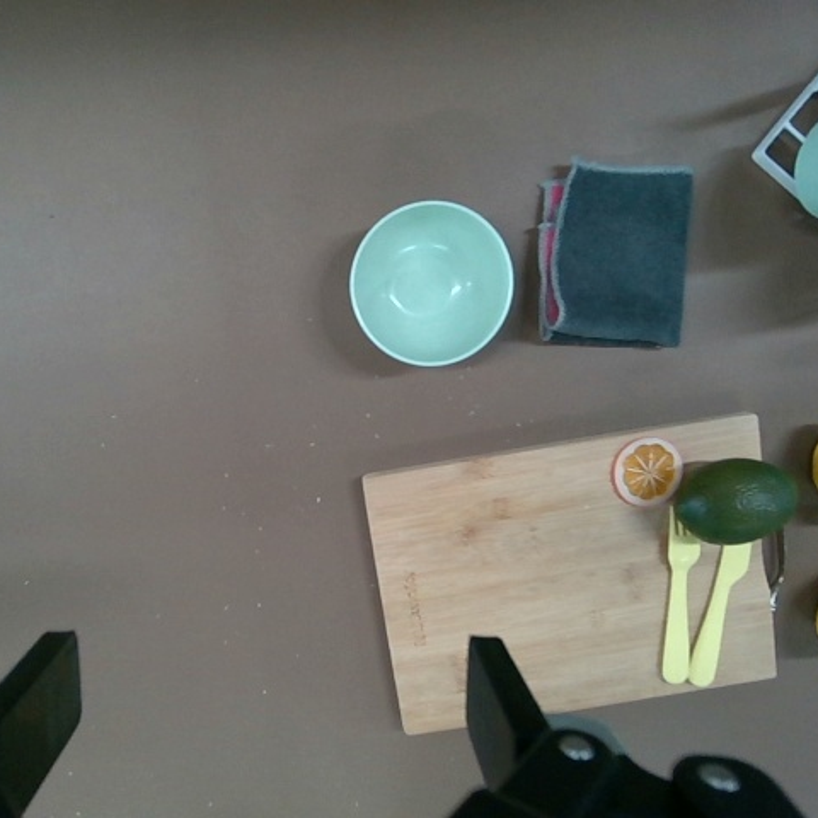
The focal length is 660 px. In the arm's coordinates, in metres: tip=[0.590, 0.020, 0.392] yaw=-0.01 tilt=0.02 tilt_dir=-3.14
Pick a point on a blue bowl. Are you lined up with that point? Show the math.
Blue bowl: at (430, 280)
Spot straight below the gripper: (316, 428)
Error right in the picture: about 0.092 m
Error up in the picture: about 0.120 m
Picture right, in the arm's axes = (cos(yaw), sin(yaw)) = (cos(-0.01), sin(-0.01)) = (1.000, -0.010)
Picture up, in the arm's axes = (-sin(yaw), cos(yaw)) = (0.010, 1.000)
Move = error right * picture right + error up * picture up = 0.092 * (1.000, -0.010) + 0.120 * (0.010, 1.000) = (0.093, 0.119) m
Goal = tip + move = (0.590, 0.020) + (0.093, 0.119) = (0.683, 0.139) m
Length of the move = sqrt(0.093^2 + 0.119^2) = 0.151 m
Lined up (within 0.02 m)? 0.151 >= 0.02, so no
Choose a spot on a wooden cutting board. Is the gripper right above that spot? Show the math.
Wooden cutting board: at (517, 546)
Spot straight below the gripper: (316, 428)
Error right in the picture: about 0.166 m
Error up in the picture: about -0.099 m
Picture right, in the arm's axes = (cos(yaw), sin(yaw)) = (cos(-0.01), sin(-0.01)) = (1.000, -0.010)
Picture up, in the arm's axes = (-sin(yaw), cos(yaw)) = (0.010, 1.000)
Move = error right * picture right + error up * picture up = 0.166 * (1.000, -0.010) + (-0.099) * (0.010, 1.000) = (0.165, -0.101) m
Goal = tip + move = (0.590, 0.020) + (0.165, -0.101) = (0.755, -0.081) m
Length of the move = sqrt(0.165^2 + (-0.101)^2) = 0.193 m
Lined up (within 0.02 m)? 0.193 >= 0.02, so no
